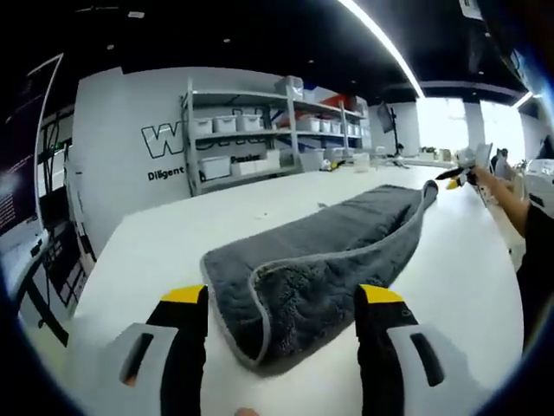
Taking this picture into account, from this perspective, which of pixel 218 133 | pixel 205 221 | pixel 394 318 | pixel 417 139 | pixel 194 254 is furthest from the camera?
pixel 417 139

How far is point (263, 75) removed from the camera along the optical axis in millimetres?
2848

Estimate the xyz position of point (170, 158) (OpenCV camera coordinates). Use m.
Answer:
(-1.523, -0.687, 2.159)

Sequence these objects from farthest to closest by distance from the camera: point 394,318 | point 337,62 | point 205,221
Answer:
point 337,62 → point 205,221 → point 394,318

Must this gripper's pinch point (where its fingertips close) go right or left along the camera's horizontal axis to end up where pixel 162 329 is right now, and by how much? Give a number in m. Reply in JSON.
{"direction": "left", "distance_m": 0.051}

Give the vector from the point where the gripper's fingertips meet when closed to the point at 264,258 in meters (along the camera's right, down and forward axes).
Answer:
(-0.022, 0.027, 0.148)

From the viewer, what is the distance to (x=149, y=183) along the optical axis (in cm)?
200.8

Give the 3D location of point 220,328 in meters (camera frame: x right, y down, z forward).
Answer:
(-0.061, 0.122, 0.148)

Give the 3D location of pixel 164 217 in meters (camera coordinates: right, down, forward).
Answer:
(-0.434, 0.035, 0.591)

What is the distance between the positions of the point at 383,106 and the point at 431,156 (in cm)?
177.6

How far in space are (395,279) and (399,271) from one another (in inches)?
0.69

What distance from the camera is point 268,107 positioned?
3.000m

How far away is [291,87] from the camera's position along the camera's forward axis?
101.08 inches

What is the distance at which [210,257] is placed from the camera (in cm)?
28.1

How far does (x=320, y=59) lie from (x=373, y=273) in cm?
374.6

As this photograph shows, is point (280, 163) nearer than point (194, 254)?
No

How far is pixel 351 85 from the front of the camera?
148.78 inches

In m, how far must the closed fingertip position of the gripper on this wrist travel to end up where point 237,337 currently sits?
0.077

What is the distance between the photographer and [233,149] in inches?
108.63

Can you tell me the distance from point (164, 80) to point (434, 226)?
10.394ft

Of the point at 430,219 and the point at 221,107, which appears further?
the point at 221,107

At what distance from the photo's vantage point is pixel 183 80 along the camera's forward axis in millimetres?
1986

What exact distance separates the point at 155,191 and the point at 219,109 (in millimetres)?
1551

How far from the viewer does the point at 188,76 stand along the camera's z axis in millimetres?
2019

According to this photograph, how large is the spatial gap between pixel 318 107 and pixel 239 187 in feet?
9.886

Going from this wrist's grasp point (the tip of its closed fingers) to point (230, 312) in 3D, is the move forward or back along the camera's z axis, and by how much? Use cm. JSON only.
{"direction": "forward", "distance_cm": 3.9}
